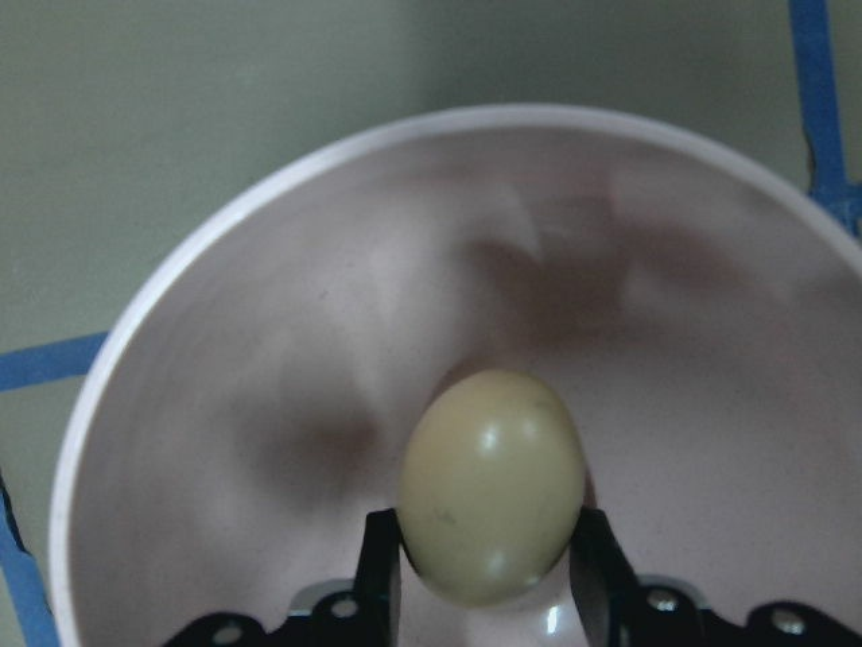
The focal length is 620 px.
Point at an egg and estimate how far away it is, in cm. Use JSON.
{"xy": [492, 484], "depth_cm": 13.0}
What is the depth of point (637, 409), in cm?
15.8
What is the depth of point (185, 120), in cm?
15.6
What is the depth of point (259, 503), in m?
0.148
